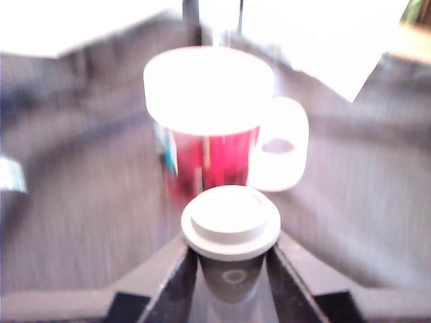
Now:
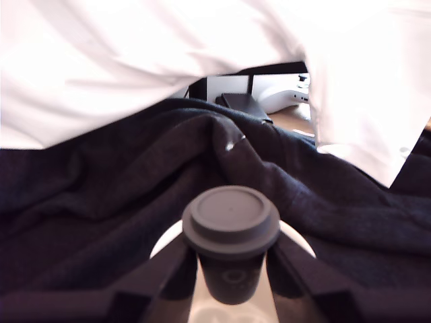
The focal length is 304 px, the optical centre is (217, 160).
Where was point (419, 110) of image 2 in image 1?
[382, 22]
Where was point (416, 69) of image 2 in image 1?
out of view
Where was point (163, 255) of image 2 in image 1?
on the gripper
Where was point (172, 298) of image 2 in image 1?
on the gripper
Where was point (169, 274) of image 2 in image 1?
on the gripper
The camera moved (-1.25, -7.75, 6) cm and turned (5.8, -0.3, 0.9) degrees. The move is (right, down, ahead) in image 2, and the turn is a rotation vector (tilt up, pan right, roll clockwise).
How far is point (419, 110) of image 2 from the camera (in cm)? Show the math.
In image 1: (382, 22)
Lens distortion: small
With the camera's turn undone = (382, 22) rotated by (-5.8, 0.3, -0.9) degrees = (376, 55)
Disparity in y = 55 − 110 = -55 px
Pixels from centre = 55 − 160 = -105 px
Depth = (focal length × move down − pixels from centre × move ahead) ÷ disparity = (304 × (-7.75) − (-105) × 6) ÷ (-55) = (-2356 − (-630)) ÷ (-55) = -1726 ÷ (-55) = 31.4 cm
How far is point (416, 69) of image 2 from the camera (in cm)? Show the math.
In image 1: out of view, so can't triangulate
Depth ≈ 29.1 cm
